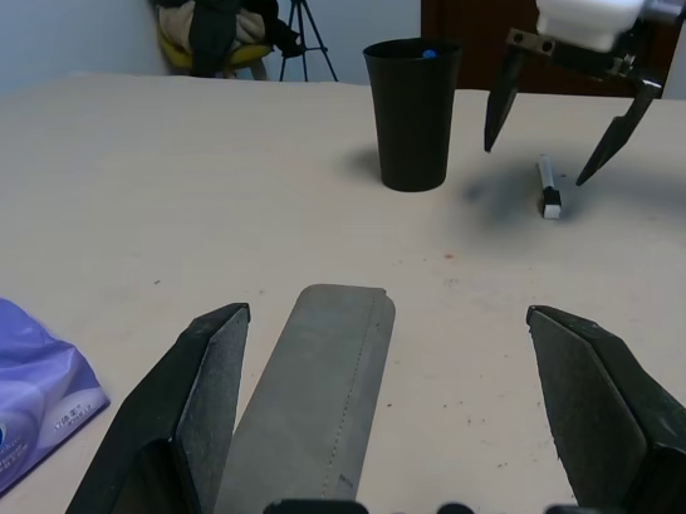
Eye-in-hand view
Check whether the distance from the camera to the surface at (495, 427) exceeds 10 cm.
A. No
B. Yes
B
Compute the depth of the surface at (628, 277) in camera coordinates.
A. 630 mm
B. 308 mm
B
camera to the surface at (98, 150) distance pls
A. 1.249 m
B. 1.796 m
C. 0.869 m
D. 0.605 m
D
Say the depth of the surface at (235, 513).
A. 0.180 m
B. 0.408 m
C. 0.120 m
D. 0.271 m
A
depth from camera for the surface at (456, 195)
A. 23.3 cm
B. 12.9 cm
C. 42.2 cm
C
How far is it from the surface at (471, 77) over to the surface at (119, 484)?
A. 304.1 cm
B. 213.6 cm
B
